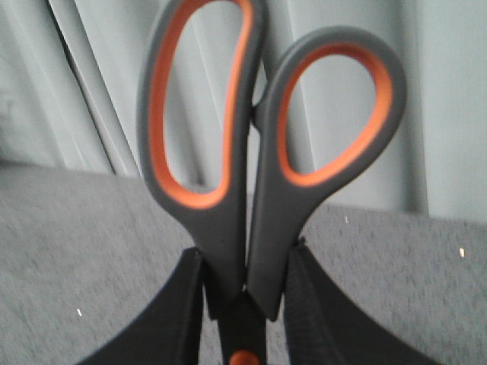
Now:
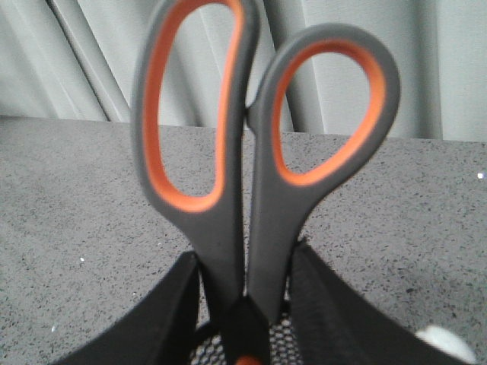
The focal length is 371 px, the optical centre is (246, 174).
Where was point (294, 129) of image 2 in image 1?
hidden
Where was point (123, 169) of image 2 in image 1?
[125, 223]
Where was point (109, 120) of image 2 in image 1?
[115, 174]
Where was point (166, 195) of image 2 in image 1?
moved
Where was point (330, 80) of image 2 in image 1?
[325, 154]
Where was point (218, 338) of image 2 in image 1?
moved
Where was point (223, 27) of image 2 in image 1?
hidden
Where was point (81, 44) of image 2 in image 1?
[98, 104]
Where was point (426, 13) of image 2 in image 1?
[411, 102]
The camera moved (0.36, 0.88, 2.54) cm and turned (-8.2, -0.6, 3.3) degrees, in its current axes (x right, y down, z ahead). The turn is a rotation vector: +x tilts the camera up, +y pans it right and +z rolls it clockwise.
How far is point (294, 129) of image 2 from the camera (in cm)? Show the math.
Match in image 1: hidden, so can't triangulate
Depth by eye ≈ 45.6 cm
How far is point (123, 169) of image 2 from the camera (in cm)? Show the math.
Match in image 1: (125, 223)
Lens distortion: small
With the camera's turn undone = (125, 223) rotated by (8.2, 0.6, -3.3) degrees = (132, 176)
Shift in x = 132 - 123 = 9 px, too small to triangulate
Depth by eye ≈ 45.8 cm
